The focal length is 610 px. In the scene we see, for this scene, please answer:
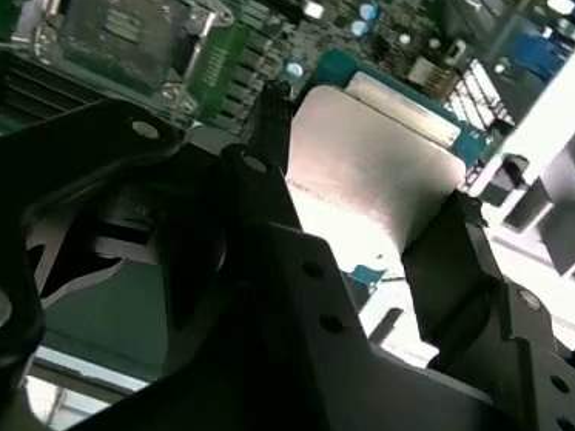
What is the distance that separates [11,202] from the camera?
0.260ft

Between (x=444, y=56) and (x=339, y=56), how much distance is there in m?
0.194

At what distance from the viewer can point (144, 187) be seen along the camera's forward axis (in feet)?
0.334

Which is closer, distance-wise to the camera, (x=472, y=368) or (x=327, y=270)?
(x=327, y=270)

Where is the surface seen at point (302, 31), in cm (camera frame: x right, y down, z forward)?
(0.8, -9.8, 32.4)

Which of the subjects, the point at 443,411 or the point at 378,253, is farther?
the point at 378,253

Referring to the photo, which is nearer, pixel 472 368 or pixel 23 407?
pixel 23 407

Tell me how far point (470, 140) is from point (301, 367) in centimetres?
8.9

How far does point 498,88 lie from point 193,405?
21.8 centimetres

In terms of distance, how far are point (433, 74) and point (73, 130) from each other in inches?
9.86

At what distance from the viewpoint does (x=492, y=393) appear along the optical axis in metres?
0.094

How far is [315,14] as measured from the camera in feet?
0.987

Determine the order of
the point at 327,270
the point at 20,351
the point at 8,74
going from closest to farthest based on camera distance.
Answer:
the point at 20,351
the point at 327,270
the point at 8,74

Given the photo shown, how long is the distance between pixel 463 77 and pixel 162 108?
0.167m

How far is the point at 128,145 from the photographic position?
101 millimetres

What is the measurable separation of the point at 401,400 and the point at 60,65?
1.040 feet

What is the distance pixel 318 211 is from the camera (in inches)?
5.90

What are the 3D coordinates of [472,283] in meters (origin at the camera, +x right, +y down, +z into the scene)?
(0.039, 0.014, 0.127)

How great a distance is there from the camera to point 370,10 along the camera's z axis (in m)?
0.307

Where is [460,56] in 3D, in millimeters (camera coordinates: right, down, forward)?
(86, -79, 299)

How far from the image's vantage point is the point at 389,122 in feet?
0.446

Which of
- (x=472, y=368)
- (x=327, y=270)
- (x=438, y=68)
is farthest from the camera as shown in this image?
(x=438, y=68)

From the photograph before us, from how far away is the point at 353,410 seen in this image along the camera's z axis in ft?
0.218
